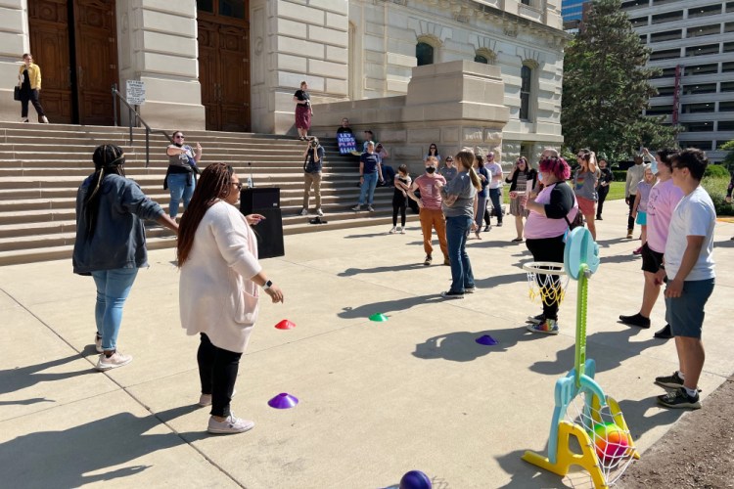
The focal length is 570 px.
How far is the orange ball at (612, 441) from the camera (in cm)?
332.6
